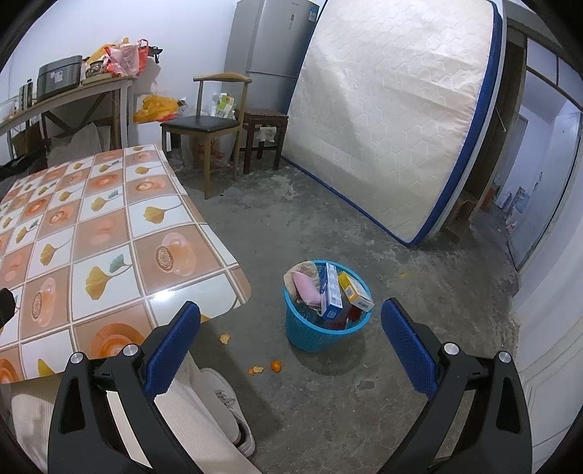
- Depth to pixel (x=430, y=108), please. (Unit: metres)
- 0.891 m.
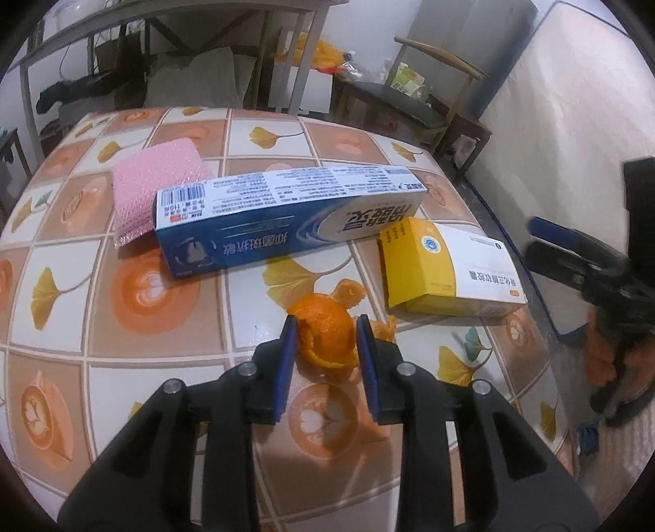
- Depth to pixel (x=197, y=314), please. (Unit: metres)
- 0.132 m.
